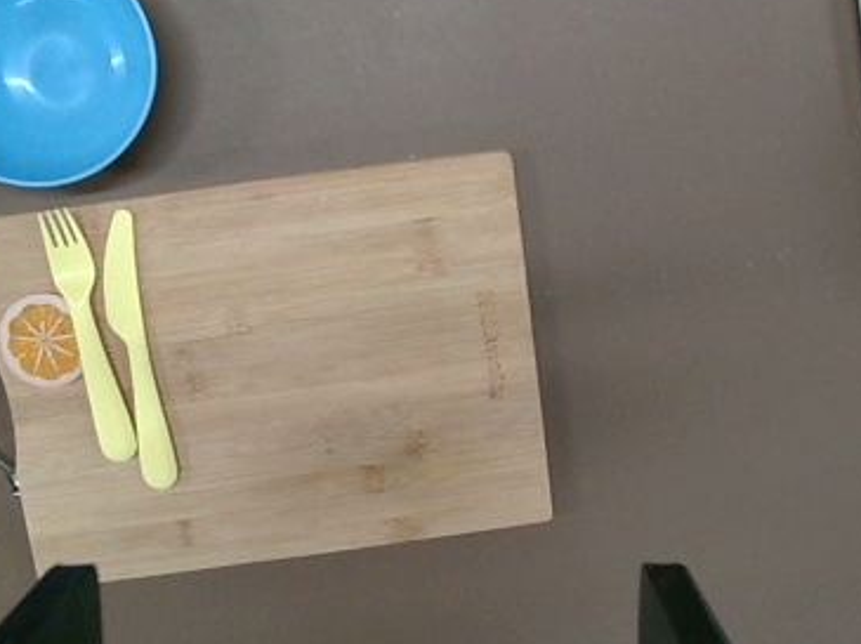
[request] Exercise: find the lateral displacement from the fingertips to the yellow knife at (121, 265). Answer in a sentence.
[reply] The horizontal offset in the image from the tool tip to the yellow knife at (121, 265) is 17.6 cm left.
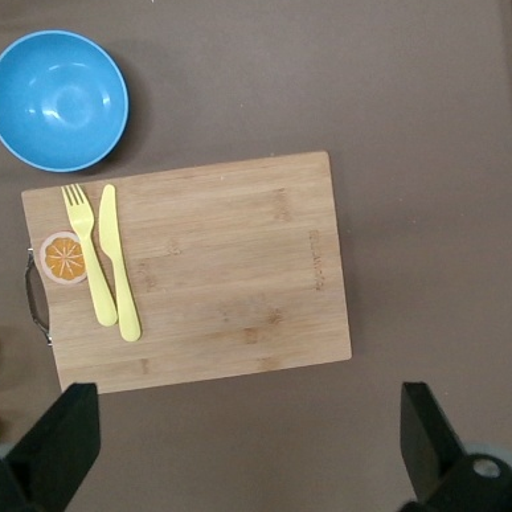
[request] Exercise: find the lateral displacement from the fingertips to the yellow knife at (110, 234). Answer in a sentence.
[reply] The horizontal offset in the image from the tool tip to the yellow knife at (110, 234) is 17.6 cm left.
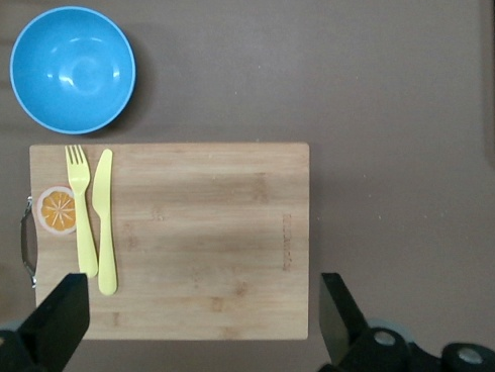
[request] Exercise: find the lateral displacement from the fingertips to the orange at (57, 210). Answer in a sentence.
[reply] The horizontal offset in the image from the tool tip to the orange at (57, 210) is 19.5 cm left.
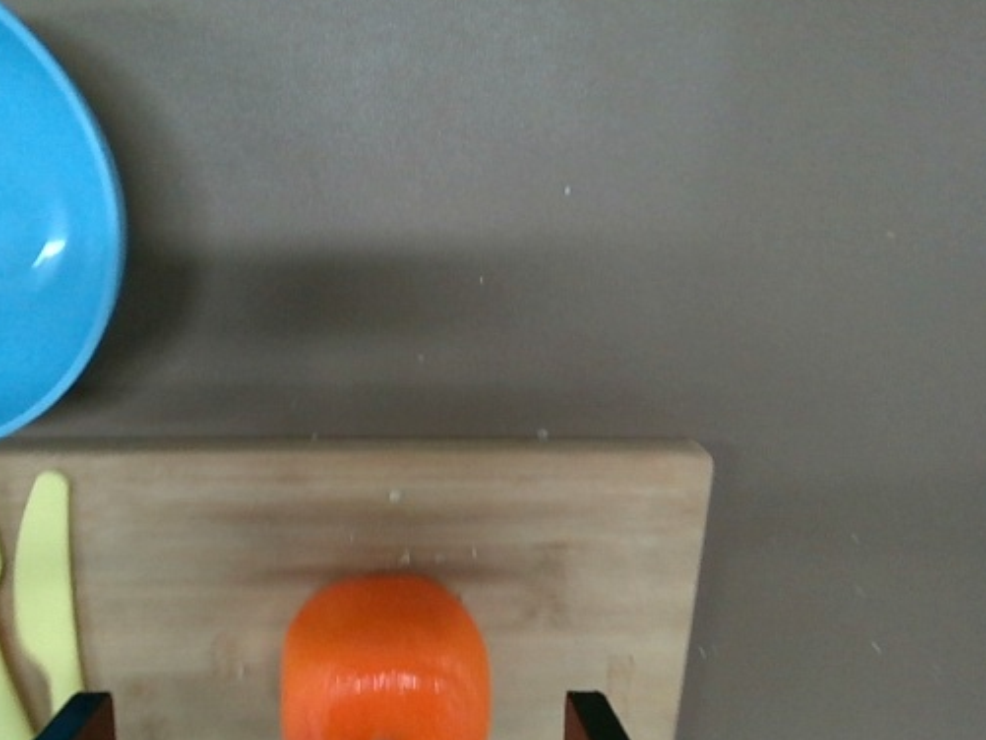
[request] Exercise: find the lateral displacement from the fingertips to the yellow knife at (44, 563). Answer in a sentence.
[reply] The horizontal offset in the image from the tool tip to the yellow knife at (44, 563) is 11.5 cm left.
